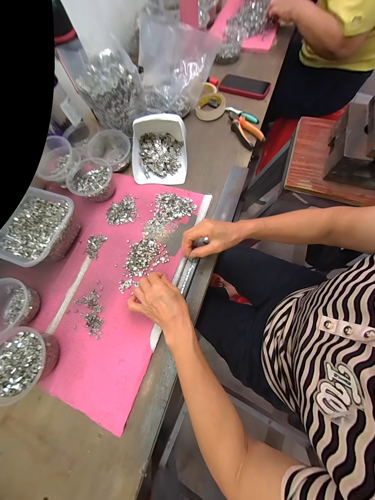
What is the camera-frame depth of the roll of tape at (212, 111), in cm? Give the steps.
Edge pixels: (195, 108), (225, 108)
Real size across the line of sight ≈ 10.1 cm
Apparent size = 225 - 195 = 30 px
Focal length ≈ 170 px
Depth = focal length × real size / apparent size = 170 × 10.1 / 30 = 57.2 cm
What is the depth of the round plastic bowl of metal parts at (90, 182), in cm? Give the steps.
Edge pixels: (65, 181), (114, 181)
Real size across the line of sight ≈ 13.1 cm
Apparent size = 114 - 65 = 49 px
Depth = focal length × real size / apparent size = 170 × 13.1 / 49 = 45.4 cm
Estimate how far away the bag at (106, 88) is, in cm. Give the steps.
Edge pixels: (82, 59), (132, 135)
Real size across the line of sight ≈ 24.3 cm
Apparent size = √((132 - 82)² + (135 - 59)²) = 91 px
Depth = focal length × real size / apparent size = 170 × 24.3 / 91 = 45.4 cm
